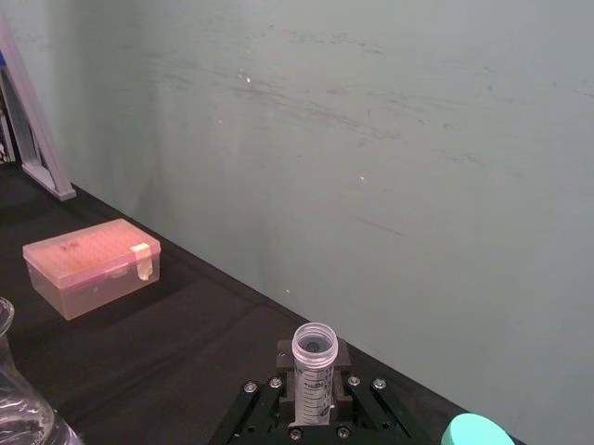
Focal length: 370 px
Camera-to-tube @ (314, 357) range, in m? 0.140
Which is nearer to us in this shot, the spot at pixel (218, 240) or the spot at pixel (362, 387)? spot at pixel (362, 387)
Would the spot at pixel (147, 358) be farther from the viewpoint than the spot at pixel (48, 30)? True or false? false
